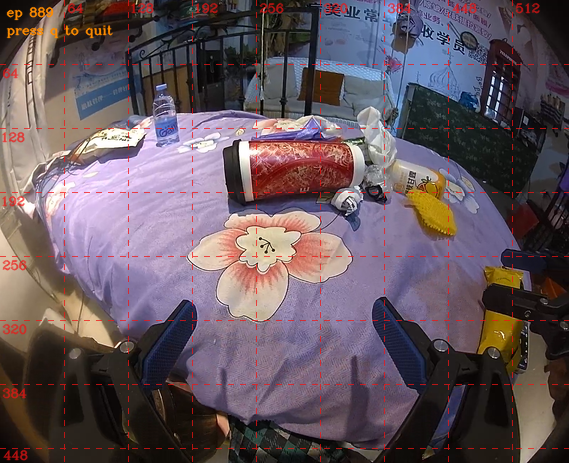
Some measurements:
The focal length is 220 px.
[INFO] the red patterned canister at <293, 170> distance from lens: 25 cm
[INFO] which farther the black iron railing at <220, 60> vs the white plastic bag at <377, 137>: the black iron railing
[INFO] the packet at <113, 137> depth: 43 cm
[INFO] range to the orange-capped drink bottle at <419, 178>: 31 cm
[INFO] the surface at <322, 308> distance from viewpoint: 18 cm
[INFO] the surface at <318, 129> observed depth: 33 cm
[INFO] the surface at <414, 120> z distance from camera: 165 cm
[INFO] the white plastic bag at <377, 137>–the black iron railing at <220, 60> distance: 169 cm
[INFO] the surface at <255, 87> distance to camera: 144 cm
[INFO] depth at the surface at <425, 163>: 41 cm
